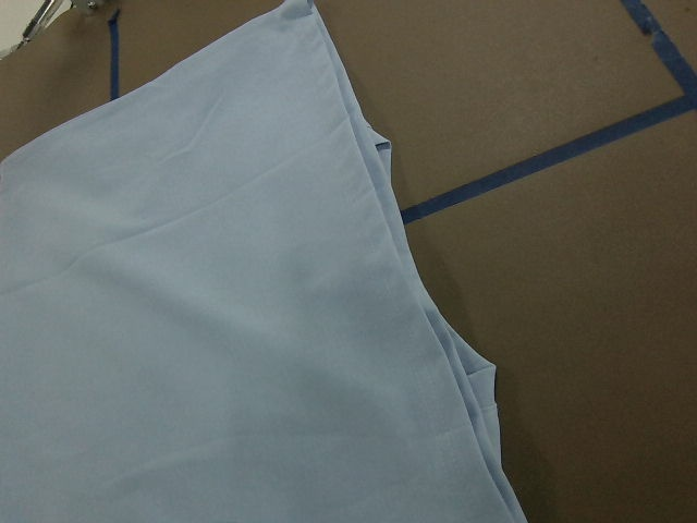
Of pixel <672, 174> and pixel <175, 422>, the one in front from the camera's view is pixel <672, 174>.
The estimated distance from pixel <222, 232> to pixel <47, 46> is 383 mm.
The scene depth at pixel <47, 46> is 557 mm.
From the lens, pixel <549, 438> is about 239 mm away.
Given pixel <512, 169> and pixel <450, 50>, the farther one from the lens is pixel <450, 50>.
Pixel <222, 232> is at a depth of 360 mm.
